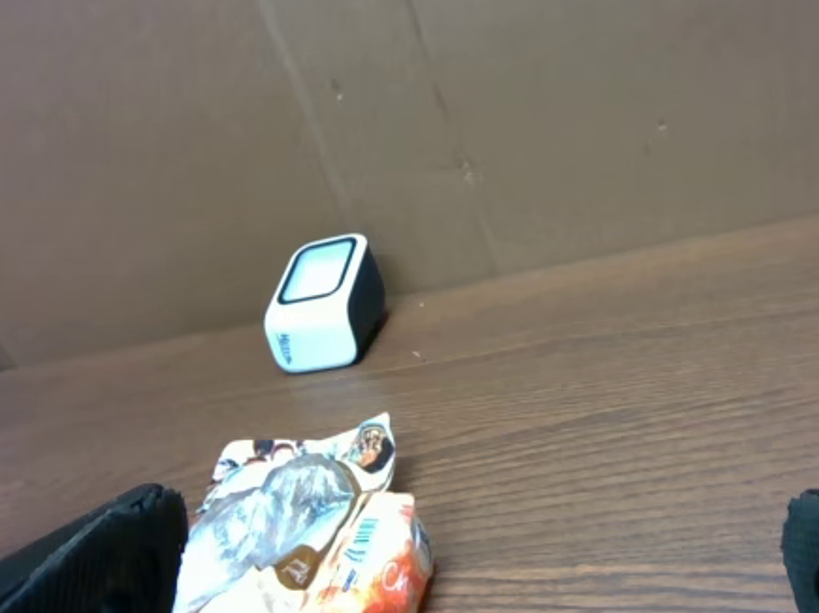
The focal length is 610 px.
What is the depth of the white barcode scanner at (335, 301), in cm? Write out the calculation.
Physical size ≈ 11.8 cm
Endpoints: (264, 320), (383, 290)
Size in the image = √((383 − 264)² + (320 − 290)²) = 123 px
Depth = focal length × physical size / size in the image = 610 × 11.8 / 123 = 58.5 cm
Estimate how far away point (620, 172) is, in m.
0.591
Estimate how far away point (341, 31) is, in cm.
57.6
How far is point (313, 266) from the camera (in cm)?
61.0
